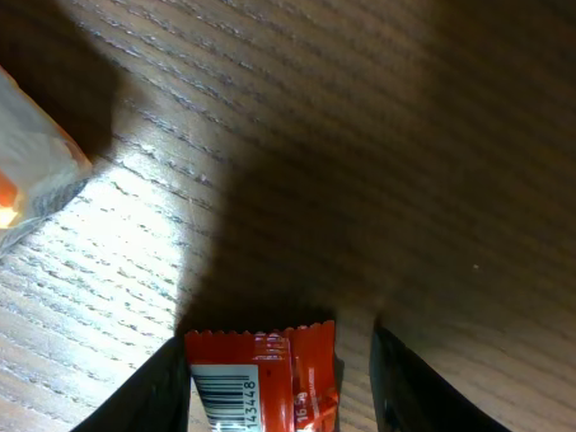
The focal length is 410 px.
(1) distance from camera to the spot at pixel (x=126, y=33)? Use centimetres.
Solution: 7.0 centimetres
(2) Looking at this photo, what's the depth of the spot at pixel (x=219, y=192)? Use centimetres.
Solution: 8.2 centimetres
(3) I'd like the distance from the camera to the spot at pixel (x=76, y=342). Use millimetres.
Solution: 94 millimetres
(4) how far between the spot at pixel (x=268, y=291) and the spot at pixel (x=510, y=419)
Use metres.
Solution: 0.073 metres
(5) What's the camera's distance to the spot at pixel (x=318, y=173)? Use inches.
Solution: 3.2 inches
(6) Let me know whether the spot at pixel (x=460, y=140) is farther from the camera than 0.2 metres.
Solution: no
